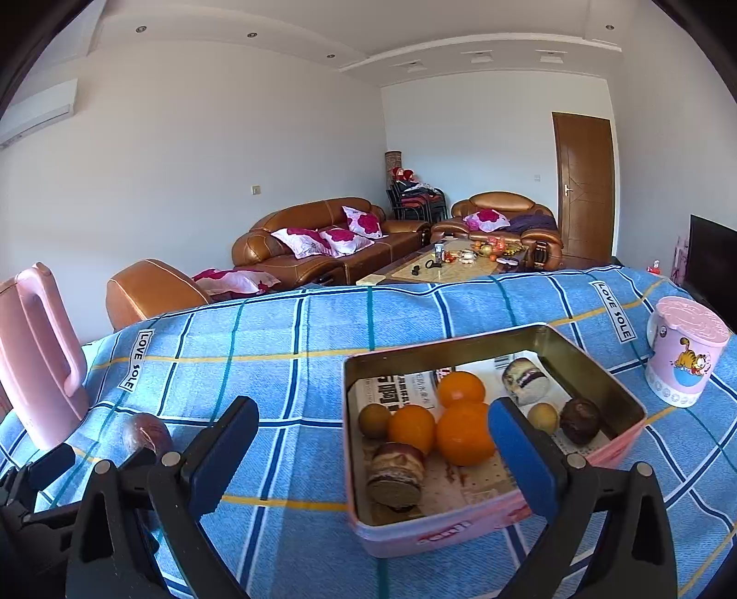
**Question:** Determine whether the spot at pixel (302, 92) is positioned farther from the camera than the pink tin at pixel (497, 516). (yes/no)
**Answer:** Yes

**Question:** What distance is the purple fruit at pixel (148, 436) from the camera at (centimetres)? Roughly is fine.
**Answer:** About 16 centimetres

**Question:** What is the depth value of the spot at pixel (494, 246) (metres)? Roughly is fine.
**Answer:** About 1.75 metres

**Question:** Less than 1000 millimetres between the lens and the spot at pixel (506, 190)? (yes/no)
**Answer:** No

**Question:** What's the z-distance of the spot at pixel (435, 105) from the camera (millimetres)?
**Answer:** About 3296 millimetres

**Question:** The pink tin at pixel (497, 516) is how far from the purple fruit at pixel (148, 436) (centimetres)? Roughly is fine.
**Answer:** About 25 centimetres

